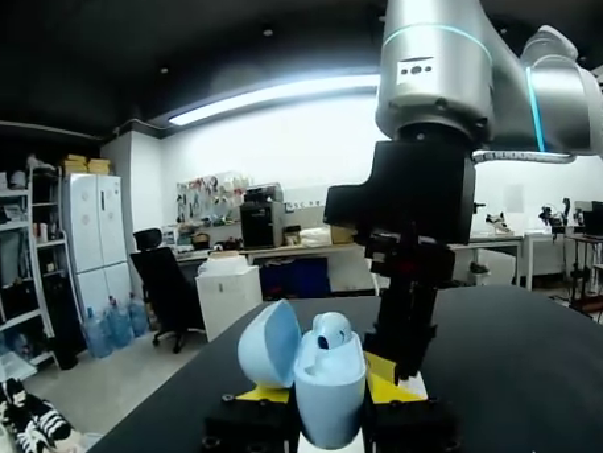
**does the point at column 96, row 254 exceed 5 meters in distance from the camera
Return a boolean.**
false

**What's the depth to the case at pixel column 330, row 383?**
0.07 meters

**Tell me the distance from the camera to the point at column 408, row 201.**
0.17 meters

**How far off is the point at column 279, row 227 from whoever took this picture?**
2.83 meters

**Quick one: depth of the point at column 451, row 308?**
0.48 meters

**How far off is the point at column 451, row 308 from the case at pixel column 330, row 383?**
0.51 meters

